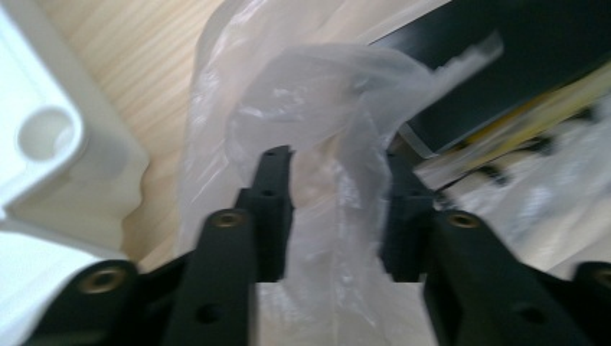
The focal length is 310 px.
the surface at (128, 105)–the surface at (25, 218) distance - 10cm
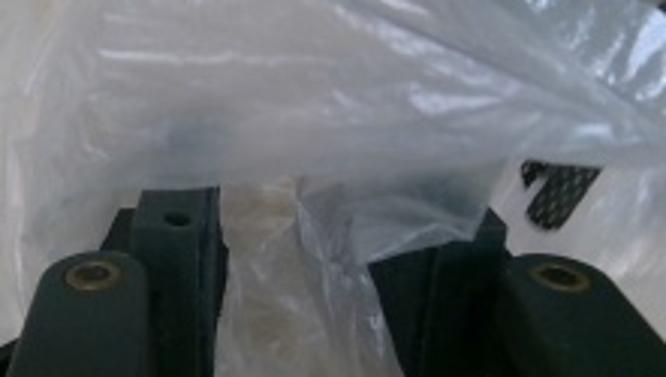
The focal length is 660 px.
the surface at (453, 275)–the surface at (88, 239) distance - 5cm
